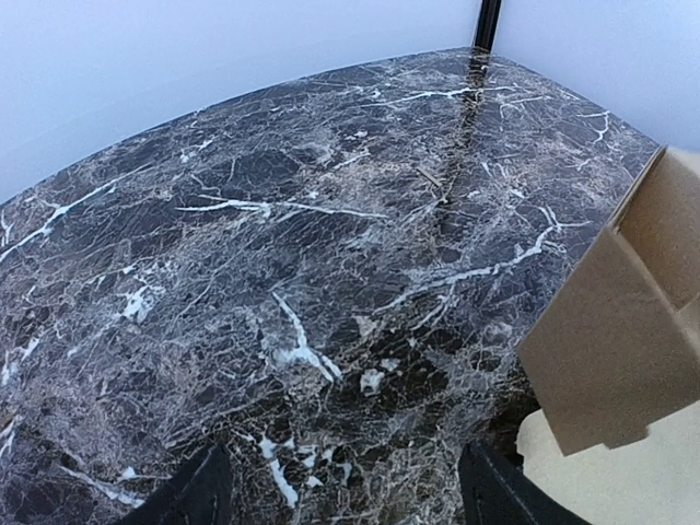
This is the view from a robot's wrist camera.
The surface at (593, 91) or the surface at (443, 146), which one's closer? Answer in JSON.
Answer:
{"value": "surface at (443, 146)"}
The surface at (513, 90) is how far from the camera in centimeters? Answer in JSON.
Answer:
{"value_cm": 48.4}
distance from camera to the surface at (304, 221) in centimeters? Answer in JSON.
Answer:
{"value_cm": 27.9}
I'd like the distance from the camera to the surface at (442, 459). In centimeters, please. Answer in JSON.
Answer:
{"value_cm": 17.0}
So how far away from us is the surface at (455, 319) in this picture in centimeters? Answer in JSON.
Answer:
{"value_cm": 22.6}
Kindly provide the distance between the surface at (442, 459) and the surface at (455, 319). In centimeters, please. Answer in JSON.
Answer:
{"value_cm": 8.8}
